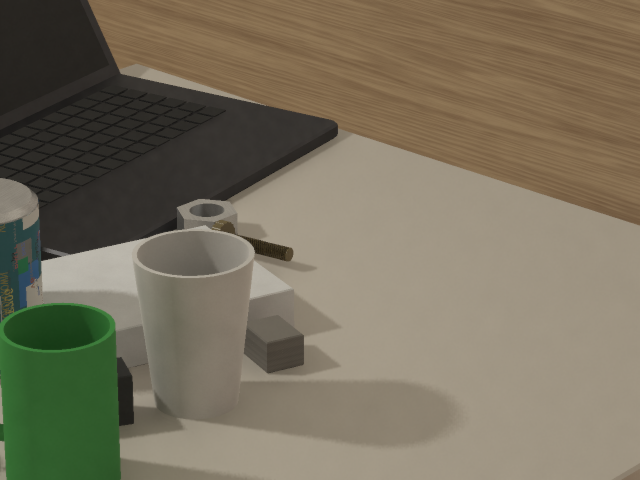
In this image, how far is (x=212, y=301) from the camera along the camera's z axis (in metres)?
1.470

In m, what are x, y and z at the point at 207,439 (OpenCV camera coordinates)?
(-0.067, 0.118, 1.484)

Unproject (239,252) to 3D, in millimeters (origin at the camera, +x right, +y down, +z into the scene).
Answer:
(-49, 8, 1513)

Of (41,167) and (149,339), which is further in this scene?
(41,167)

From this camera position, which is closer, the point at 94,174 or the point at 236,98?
the point at 94,174

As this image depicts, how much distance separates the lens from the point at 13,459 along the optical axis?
1412 mm

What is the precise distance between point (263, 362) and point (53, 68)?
507 millimetres

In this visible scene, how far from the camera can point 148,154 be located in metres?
1.881

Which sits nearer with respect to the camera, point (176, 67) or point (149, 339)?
point (149, 339)

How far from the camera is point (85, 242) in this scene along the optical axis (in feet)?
5.664

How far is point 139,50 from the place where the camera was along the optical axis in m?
4.358

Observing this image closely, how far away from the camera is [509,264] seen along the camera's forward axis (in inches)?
67.78

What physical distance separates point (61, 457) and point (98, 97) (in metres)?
0.641

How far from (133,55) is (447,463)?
2938 millimetres

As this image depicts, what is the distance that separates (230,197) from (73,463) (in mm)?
465

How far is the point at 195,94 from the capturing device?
6.571 ft

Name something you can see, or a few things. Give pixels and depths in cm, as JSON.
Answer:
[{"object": "cup", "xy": [194, 318], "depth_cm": 147.3}, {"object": "block", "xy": [274, 344], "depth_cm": 155.9}]

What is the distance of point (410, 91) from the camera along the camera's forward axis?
4.164 meters
